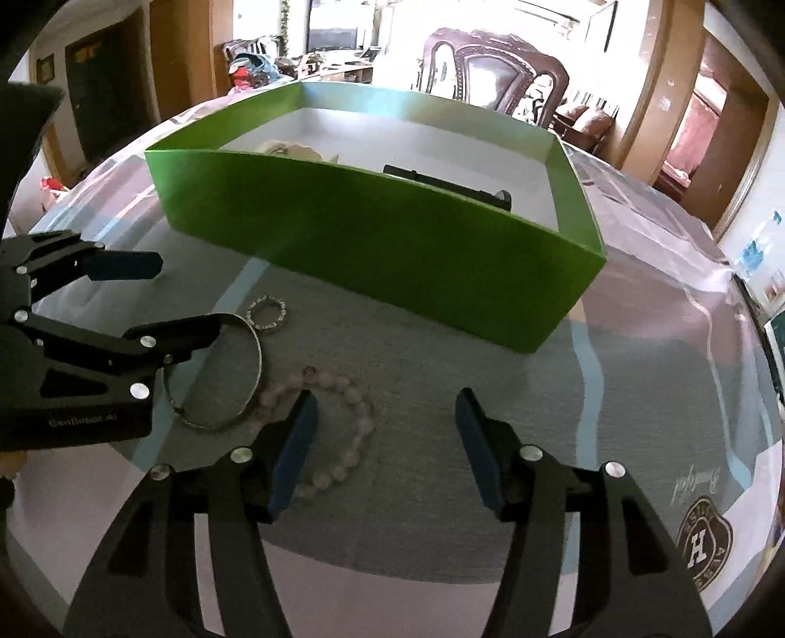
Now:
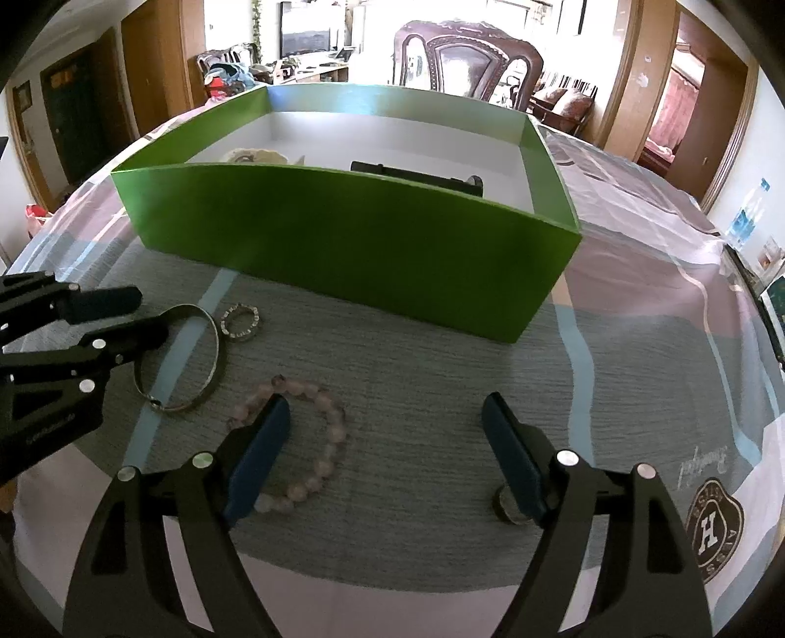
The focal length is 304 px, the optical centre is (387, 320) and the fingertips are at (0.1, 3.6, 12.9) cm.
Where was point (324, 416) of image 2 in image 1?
[351, 408]
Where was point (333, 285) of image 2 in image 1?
[364, 283]
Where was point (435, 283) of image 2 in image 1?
[464, 290]
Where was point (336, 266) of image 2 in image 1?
[370, 265]
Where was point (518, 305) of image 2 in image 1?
[540, 318]
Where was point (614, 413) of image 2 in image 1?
[618, 427]
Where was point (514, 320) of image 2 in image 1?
[534, 332]
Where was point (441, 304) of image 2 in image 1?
[468, 310]
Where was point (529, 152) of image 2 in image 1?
[554, 171]
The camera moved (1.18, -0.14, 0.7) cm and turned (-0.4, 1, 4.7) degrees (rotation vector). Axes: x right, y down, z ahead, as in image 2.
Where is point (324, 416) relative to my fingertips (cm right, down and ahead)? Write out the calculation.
In image 1: (351, 408)
Lens distortion: too large to triangulate
Estimated depth ~ 12.1 cm
Right of the camera ~ -2.6 cm
Down from the camera ~ 4.1 cm
Offset = (right, down, depth) - fingertips = (-2.6, 4.1, 12.1) - (0.1, 3.6, 12.9) = (-2.7, 0.5, -0.8) cm
Would closing now pinch that exact spot? maybe
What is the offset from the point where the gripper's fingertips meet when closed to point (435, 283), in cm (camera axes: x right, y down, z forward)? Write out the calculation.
In image 1: (464, 290)
Lens distortion: too large to triangulate
Estimated depth ~ 12.8 cm
Right of the camera = (x - centre x) * depth / focal length = (435 - 387) * 12.8 / 304 = 2.0 cm
Down from the camera = (y - centre y) * depth / focal length = (283 - 320) * 12.8 / 304 = -1.6 cm
Offset = (right, down, depth) - fingertips = (2.0, -1.6, 12.8) - (0.1, 3.6, 12.9) = (1.9, -5.2, -0.1) cm
Would closing now pinch that exact spot? no
